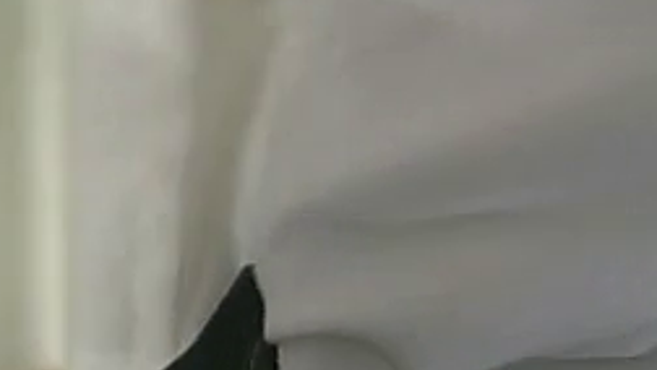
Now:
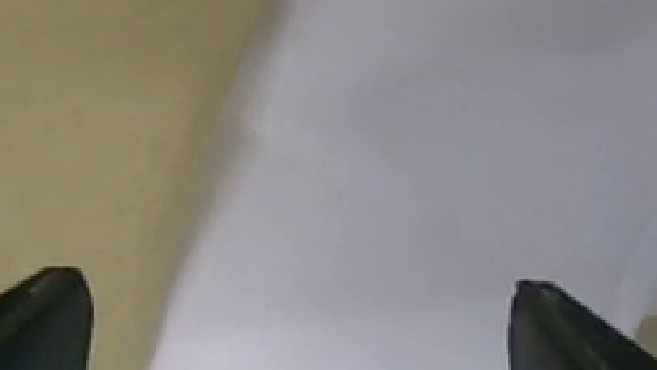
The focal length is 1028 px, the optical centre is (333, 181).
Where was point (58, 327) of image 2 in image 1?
on the gripper
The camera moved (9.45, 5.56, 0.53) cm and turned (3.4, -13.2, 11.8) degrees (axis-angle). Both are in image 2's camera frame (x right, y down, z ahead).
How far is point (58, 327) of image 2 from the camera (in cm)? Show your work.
In image 1: it moves with the camera, so can't triangulate
Depth by eye ≈ 13.6 cm
